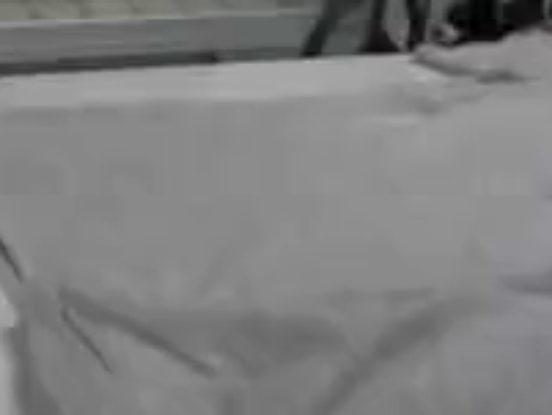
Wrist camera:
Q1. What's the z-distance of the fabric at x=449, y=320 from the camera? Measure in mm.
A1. 322 mm

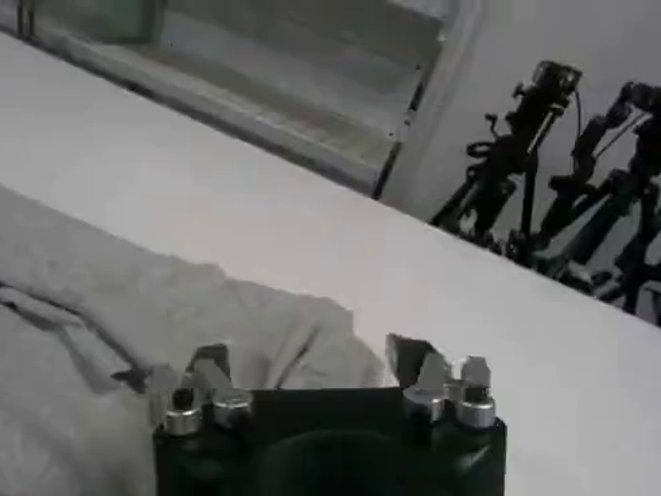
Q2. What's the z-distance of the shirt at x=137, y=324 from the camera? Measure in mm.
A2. 288 mm

